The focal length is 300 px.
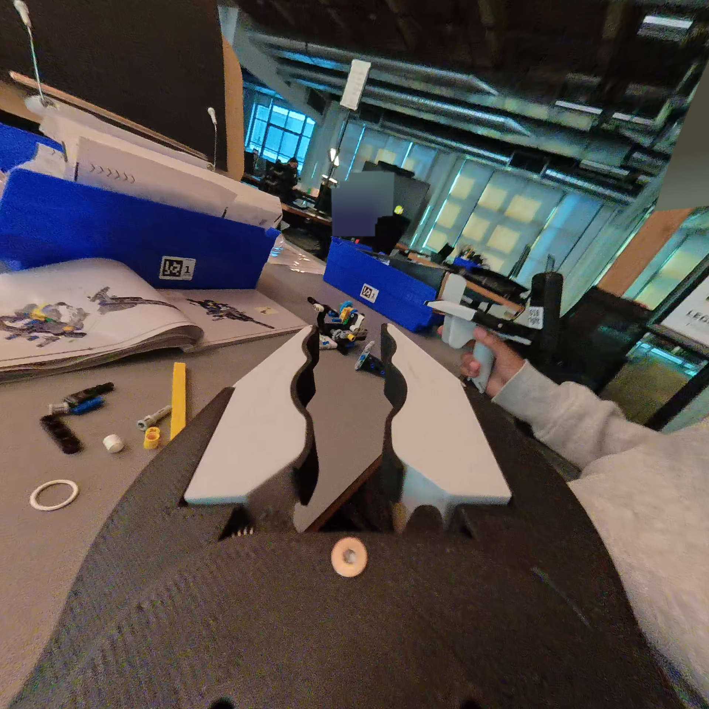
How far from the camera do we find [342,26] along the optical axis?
4.448 metres

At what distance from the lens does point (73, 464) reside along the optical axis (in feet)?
0.531

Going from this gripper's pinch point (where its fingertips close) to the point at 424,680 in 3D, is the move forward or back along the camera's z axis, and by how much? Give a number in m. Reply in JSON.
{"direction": "back", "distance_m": 0.114}

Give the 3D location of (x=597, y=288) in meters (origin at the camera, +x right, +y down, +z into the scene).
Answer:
(1.708, -0.466, 2.093)

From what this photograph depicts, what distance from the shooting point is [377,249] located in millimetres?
2788

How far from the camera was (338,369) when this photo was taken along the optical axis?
0.375m

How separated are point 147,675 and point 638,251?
3145 millimetres

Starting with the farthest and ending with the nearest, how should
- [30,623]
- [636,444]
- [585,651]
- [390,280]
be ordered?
1. [390,280]
2. [636,444]
3. [30,623]
4. [585,651]

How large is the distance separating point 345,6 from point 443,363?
5925 millimetres

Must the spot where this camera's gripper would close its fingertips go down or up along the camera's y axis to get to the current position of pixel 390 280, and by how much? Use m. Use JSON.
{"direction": "up", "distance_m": 0.145}

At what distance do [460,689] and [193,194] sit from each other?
16.17 inches

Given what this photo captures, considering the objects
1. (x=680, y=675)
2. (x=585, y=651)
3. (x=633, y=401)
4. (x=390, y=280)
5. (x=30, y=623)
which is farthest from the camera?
(x=633, y=401)

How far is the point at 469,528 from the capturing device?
59 mm

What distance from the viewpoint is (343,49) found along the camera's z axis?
15.713 ft

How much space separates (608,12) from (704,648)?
4458mm

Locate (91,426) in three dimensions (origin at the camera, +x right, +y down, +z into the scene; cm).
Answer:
(-16.3, 4.5, 18.4)

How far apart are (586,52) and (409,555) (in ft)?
16.757

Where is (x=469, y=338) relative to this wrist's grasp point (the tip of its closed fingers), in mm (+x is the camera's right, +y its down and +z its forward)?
(166, -8, 278)

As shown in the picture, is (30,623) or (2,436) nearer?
(30,623)

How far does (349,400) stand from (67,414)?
0.222 m

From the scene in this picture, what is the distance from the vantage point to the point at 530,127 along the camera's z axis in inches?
171.07

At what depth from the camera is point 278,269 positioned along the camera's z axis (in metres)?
0.659

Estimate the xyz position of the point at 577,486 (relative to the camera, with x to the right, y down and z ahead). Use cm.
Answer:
(19.0, 11.3, 25.3)

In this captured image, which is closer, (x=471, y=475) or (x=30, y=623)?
(x=471, y=475)

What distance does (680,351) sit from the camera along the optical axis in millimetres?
3803

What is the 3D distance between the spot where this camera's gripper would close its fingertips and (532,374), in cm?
38.3

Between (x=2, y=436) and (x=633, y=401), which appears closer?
(x=2, y=436)
